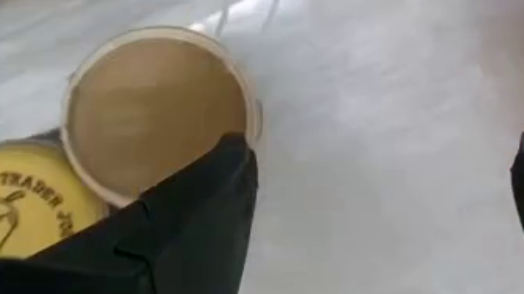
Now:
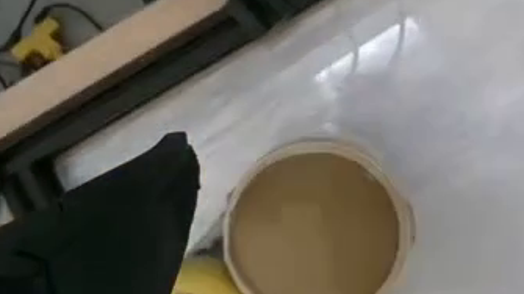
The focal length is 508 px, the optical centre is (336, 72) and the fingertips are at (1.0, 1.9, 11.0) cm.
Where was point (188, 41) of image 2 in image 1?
out of view
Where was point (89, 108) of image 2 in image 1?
out of view
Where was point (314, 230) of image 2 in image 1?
[158, 118]
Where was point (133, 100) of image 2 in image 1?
out of view
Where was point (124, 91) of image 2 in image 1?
out of view
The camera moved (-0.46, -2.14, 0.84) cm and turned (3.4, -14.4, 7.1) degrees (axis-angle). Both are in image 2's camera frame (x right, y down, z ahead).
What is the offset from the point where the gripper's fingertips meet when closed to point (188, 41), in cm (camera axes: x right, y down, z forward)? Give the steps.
Same point in image 1: out of view, so can't triangulate
Depth: about 26.0 cm
Right of the camera = (x - centre x) * depth / focal length = (188 - 336) * 26.0 / 508 = -7.6 cm
Down from the camera = (y - centre y) * depth / focal length = (41 - 72) * 26.0 / 508 = -1.6 cm
From the fingertips = (right, down, depth) - fingertips = (-7.6, -1.6, 26.0) - (1.0, 1.9, 11.0) = (-8.6, -3.5, 15.0) cm
Between the fingers? no
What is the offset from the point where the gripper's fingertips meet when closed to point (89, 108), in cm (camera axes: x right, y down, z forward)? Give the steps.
Same point in image 1: out of view, so can't triangulate
Depth: about 26.0 cm
Right of the camera = (x - centre x) * depth / focal length = (89 - 336) * 26.0 / 508 = -12.6 cm
Down from the camera = (y - centre y) * depth / focal length = (108 - 72) * 26.0 / 508 = 1.8 cm
From the fingertips = (right, down, depth) - fingertips = (-12.6, 1.8, 26.0) - (1.0, 1.9, 11.0) = (-13.6, -0.1, 15.0) cm
Between the fingers? no
